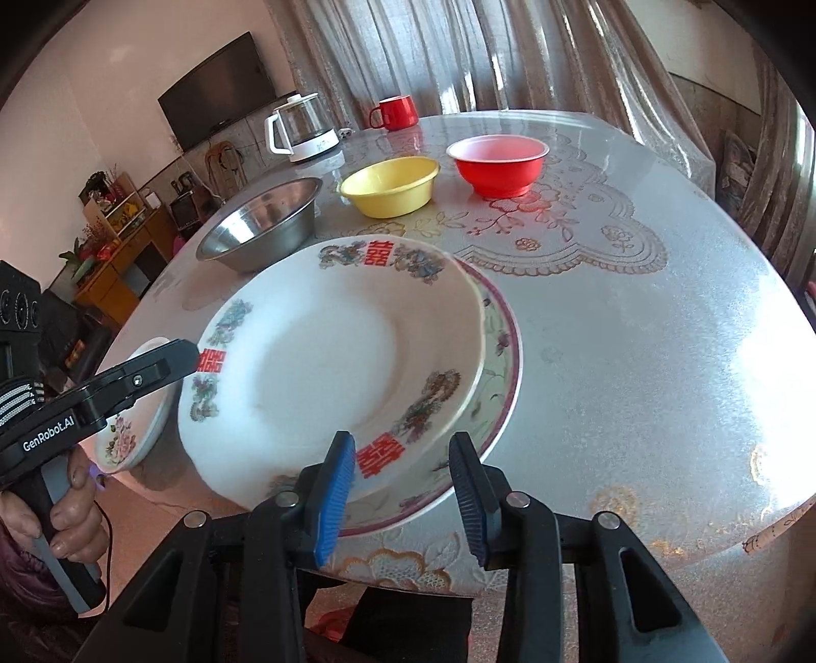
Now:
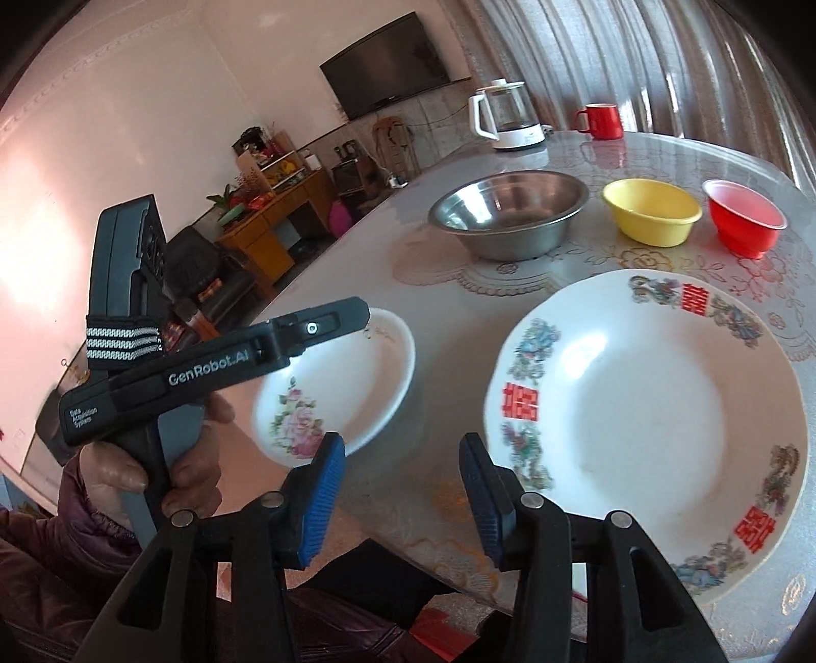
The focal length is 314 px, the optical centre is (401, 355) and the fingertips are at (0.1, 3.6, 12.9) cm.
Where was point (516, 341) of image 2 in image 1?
[218, 318]
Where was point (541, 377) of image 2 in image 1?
[230, 341]
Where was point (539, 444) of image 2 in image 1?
[216, 388]
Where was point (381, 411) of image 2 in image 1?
[153, 418]
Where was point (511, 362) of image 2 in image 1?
[211, 334]
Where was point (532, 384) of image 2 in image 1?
[222, 347]
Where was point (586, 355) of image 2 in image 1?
[275, 320]
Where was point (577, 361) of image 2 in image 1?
[266, 326]
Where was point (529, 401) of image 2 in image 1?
[217, 359]
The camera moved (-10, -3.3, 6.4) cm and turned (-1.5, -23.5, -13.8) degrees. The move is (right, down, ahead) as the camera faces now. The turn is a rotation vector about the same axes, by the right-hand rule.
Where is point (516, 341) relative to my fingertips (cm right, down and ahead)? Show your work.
In image 1: (218, 318)
Lens distortion: too large to triangulate
Depth by eye ≈ 17.1 cm
Right of the camera ≈ 6.6 cm
Down from the camera ≈ -0.8 cm
Offset = (right, down, depth) - fingertips = (6.6, -0.8, 17.1) - (0.1, 3.6, 12.9) = (6.5, -4.4, 4.2) cm
Between the fingers? no
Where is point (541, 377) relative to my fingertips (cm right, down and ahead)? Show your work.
In image 1: (230, 341)
Lens distortion: too large to triangulate
Depth by eye ≈ 16.0 cm
Right of the camera ≈ 7.7 cm
Down from the camera ≈ 1.2 cm
Offset = (right, down, depth) - fingertips = (7.7, 1.2, 16.0) - (0.1, 3.6, 12.9) = (7.6, -2.4, 3.1) cm
Between the fingers? no
